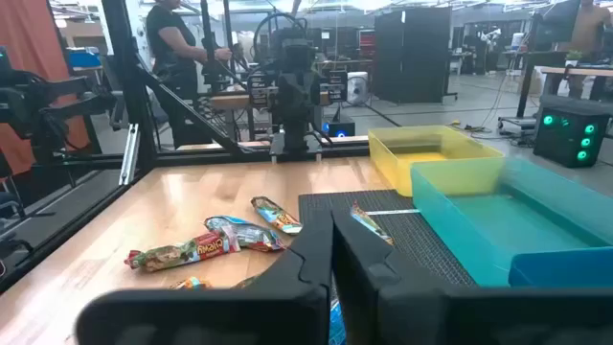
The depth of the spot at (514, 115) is 4.45 meters.
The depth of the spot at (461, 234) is 0.35 meters.
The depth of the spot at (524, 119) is 4.16 meters.
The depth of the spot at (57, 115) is 0.75 meters.
